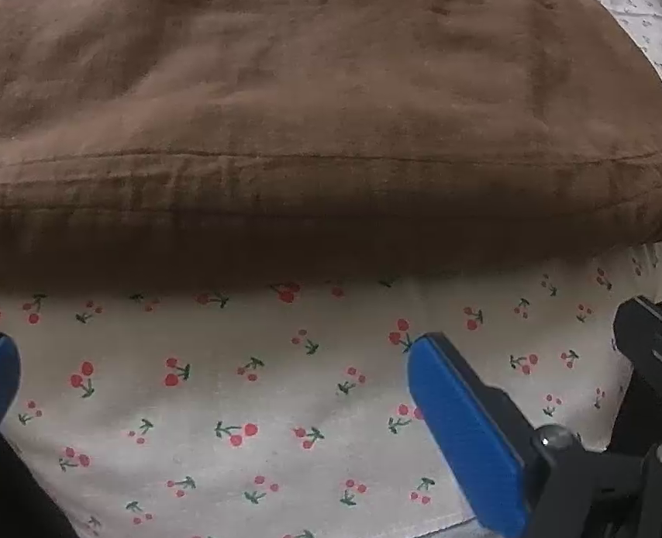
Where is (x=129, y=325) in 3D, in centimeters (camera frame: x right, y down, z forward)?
(-10.0, 3.0, 22.4)

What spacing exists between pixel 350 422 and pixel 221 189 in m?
0.130

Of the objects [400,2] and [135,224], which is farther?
[400,2]

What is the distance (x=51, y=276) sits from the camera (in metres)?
0.201

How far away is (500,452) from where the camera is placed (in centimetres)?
8.5

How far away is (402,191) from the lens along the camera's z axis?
229 millimetres

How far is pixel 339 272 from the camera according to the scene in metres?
0.244

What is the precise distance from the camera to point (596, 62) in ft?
1.050

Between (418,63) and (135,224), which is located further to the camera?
(418,63)

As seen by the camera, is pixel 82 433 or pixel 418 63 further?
pixel 418 63

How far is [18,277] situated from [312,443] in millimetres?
166

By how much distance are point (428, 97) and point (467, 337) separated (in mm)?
136

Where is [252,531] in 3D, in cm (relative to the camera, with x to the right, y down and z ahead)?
(-2.9, 12.4, 19.8)

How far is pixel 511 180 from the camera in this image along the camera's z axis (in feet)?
0.794

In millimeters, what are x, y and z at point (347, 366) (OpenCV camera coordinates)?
(10, 50, 242)

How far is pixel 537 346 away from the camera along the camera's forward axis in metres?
0.269

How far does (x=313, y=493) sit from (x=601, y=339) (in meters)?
0.208

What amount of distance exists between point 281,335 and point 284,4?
0.210 meters

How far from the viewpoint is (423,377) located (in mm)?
123

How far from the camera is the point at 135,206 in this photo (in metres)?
0.201

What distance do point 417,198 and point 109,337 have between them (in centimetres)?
16.9
